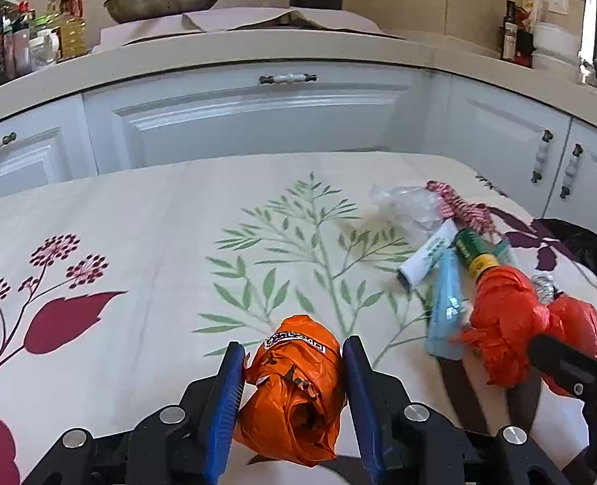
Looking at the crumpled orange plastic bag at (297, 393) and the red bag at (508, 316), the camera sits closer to the crumpled orange plastic bag.
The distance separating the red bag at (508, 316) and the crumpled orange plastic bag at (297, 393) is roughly 0.119 m.
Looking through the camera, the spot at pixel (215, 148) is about 0.639 m away.
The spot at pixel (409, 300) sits 0.211 m from the camera.
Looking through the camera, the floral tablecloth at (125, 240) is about 0.269 m away.
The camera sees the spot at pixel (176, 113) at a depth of 0.569 m.
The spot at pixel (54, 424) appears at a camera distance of 0.123 m.
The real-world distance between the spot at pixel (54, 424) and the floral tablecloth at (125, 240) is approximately 0.177 m.
